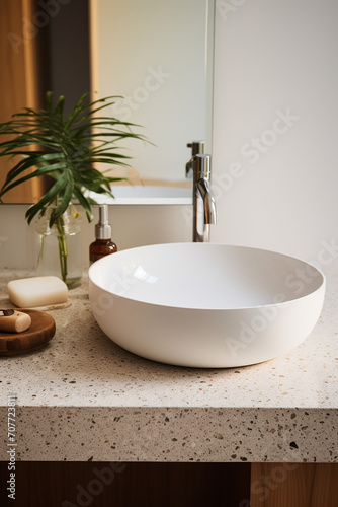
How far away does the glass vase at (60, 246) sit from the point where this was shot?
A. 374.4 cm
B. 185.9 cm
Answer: B.
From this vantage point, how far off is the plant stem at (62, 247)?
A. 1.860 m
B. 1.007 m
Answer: A.
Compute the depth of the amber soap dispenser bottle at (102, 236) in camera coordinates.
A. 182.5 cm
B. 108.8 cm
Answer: A.
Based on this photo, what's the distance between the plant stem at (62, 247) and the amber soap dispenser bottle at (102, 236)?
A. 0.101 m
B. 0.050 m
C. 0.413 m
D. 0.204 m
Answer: A.
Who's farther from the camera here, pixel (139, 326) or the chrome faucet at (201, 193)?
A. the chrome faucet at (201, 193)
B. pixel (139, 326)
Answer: A.
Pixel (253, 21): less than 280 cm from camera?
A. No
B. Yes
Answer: B.
